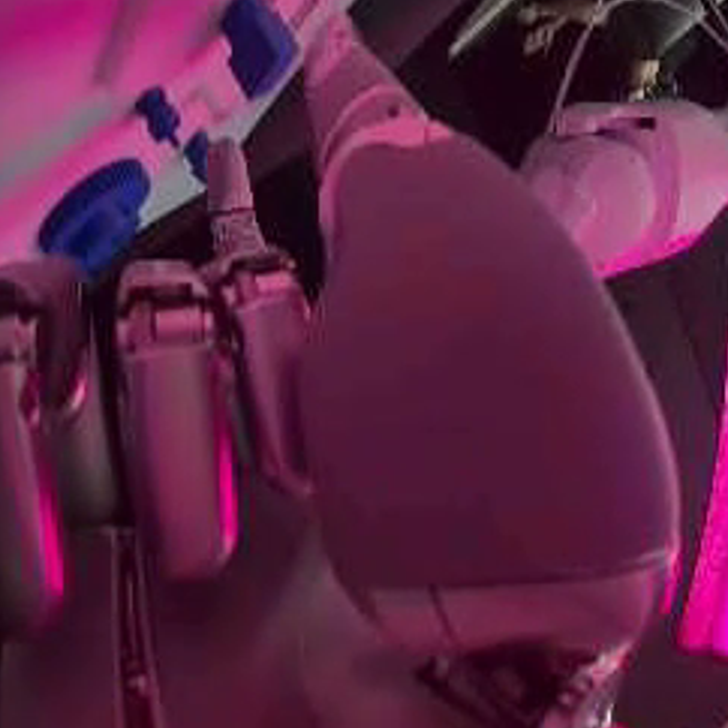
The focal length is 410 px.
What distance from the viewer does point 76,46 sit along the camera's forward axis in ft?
0.25

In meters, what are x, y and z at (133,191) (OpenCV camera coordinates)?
(-0.110, -0.061, 0.165)

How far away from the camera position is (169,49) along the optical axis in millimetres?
104

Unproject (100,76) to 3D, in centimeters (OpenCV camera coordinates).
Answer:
(-8.2, -6.6, 9.3)

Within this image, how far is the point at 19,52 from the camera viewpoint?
0.06 metres

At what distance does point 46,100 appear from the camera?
0.08 metres

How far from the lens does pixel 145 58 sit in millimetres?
97

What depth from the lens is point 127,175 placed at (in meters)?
0.16

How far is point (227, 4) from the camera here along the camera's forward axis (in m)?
0.11

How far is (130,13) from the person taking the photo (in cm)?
7.9

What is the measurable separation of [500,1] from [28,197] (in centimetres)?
160.2

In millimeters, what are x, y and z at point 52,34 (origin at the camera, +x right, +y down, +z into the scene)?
(-77, -59, 65)

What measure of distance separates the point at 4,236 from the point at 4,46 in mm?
90

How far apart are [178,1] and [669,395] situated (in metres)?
2.26

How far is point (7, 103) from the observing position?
0.226ft
